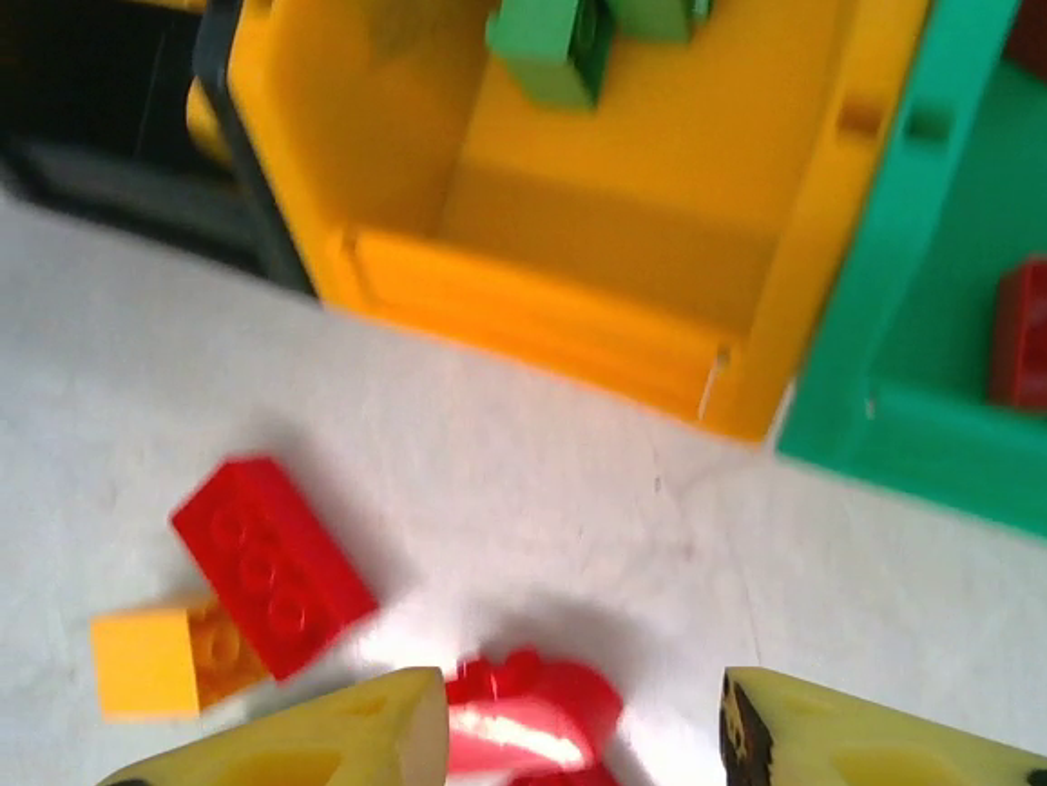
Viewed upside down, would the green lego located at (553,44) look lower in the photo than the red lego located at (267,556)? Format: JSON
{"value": "yes"}
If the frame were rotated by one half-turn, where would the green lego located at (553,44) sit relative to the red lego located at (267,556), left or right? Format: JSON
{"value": "left"}
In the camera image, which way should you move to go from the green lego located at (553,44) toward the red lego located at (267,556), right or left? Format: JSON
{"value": "left"}
